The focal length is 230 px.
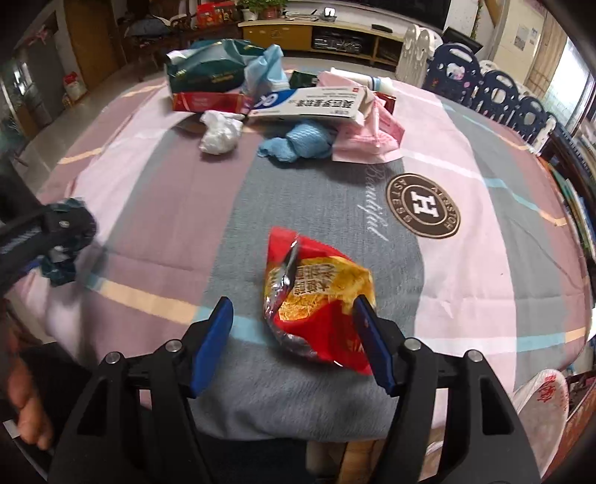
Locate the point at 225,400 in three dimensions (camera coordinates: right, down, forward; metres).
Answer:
(-0.042, 0.096, 0.111)

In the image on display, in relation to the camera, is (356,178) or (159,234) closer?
(159,234)

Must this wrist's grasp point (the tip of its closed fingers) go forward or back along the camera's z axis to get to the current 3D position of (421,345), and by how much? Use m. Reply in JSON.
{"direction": "back", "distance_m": 0.060}

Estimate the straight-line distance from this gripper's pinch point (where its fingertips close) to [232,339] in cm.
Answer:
4.8

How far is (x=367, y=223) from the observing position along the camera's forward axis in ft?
0.590

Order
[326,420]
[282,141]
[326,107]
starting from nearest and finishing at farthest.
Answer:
[326,420] < [326,107] < [282,141]

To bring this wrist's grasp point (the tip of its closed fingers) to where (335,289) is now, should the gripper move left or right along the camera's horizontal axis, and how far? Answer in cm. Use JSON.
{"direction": "right", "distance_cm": 2.0}

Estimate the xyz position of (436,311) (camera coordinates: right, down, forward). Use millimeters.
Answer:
(106, 53, 144)

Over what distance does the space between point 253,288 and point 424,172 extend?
0.693 feet

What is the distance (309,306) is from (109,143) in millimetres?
376

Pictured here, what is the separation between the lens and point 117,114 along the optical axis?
11.58 inches

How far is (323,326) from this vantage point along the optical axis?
0.377ft

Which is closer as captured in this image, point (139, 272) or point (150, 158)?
point (139, 272)

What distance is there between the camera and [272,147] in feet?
0.684

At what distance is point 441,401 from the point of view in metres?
0.110

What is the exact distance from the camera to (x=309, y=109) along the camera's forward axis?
0.188m

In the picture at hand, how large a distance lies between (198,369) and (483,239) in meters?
0.256

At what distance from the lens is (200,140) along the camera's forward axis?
230 millimetres

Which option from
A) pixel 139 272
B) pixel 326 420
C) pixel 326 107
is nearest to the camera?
pixel 326 420

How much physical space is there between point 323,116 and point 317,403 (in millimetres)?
218

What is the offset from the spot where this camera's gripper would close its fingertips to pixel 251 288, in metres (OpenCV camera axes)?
(-0.030, -0.005, 0.022)

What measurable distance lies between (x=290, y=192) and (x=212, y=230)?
0.073m

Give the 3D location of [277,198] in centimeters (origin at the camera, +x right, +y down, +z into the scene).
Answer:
(-1.5, -3.6, 19.0)

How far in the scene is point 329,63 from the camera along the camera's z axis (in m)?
1.580

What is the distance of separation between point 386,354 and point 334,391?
0.234 ft

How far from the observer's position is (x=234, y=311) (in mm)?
143
